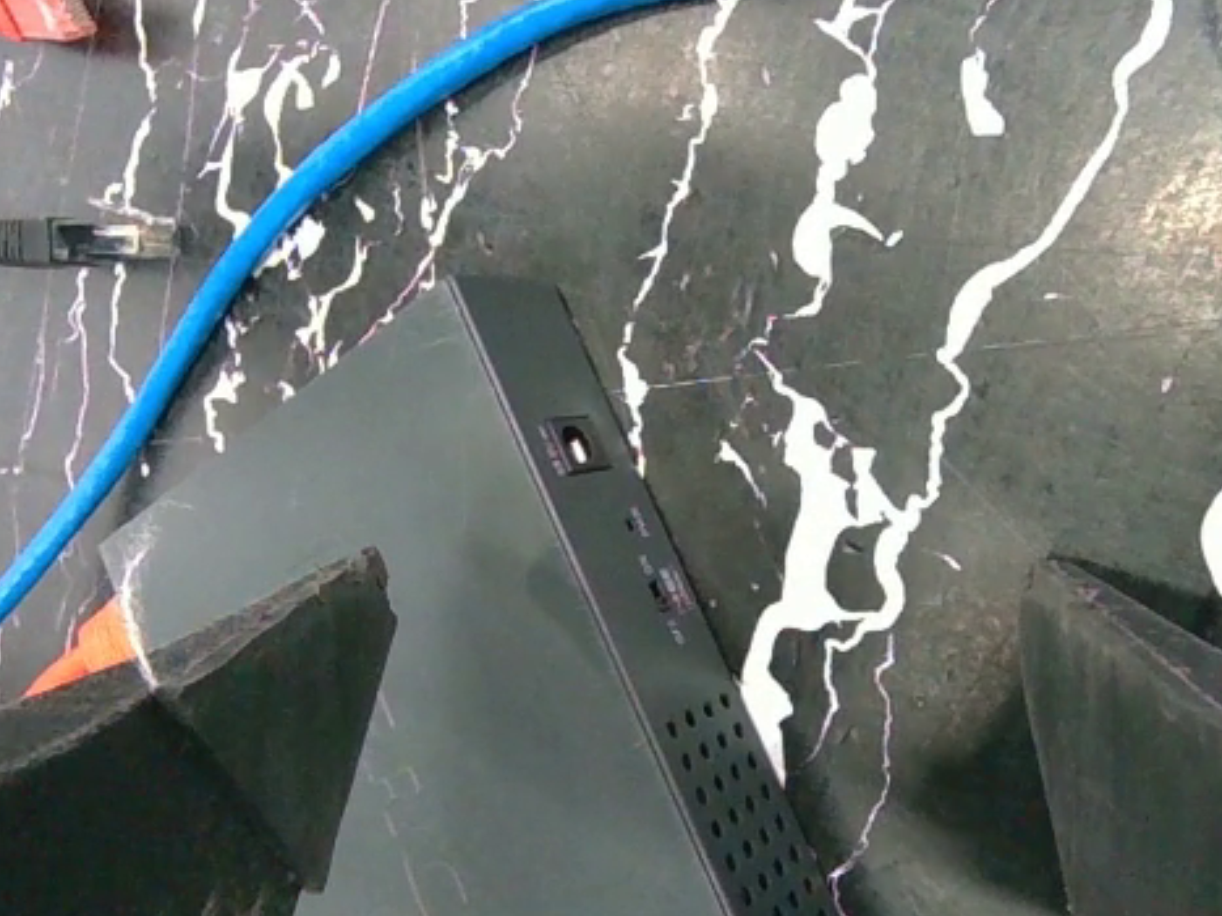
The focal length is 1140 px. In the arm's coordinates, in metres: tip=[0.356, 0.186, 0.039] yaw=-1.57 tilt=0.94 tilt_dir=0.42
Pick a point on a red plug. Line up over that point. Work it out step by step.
Red plug: at (24, 6)
Where the gripper would land: (782, 560)
Gap right in the picture ≈ -0.167 m
Gap up in the picture ≈ 0.105 m
Picture right, in the arm's axes = (cos(yaw), sin(yaw)) = (cos(-1.57), sin(-1.57)) = (0.001, -1.000)
Picture up, in the arm's axes = (-sin(yaw), cos(yaw)) = (1.000, 0.001)
Move = gap right × picture right + gap up × picture up = -0.167 × (0.001, -1.000) + 0.105 × (1.000, 0.001) = (0.105, 0.167) m
Goal = tip + move = (0.356, 0.186) + (0.105, 0.167) = (0.461, 0.353) m
Length of the move = √(0.105² + 0.167²) = 0.197 m
Lined up before moving (within 0.02 m)? 0.197 ≥ 0.02, so no
